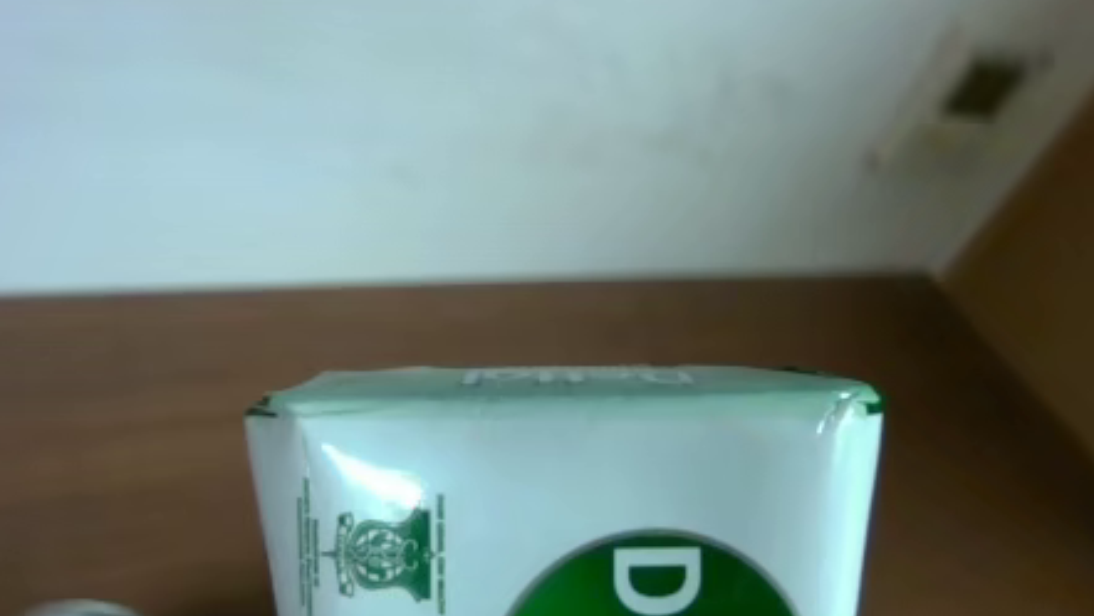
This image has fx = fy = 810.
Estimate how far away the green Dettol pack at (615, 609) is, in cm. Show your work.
Real span ≈ 5.1 cm
Endpoints: (278, 609), (855, 609)
Span in pixels = 855 − 278 = 577 px
Distance from the camera = focal length × real span / span in pixels = 810 × 5.1 / 577 = 7.2 cm
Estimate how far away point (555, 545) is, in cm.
6.7
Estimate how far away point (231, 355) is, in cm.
51.2
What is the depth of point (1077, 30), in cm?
69.2
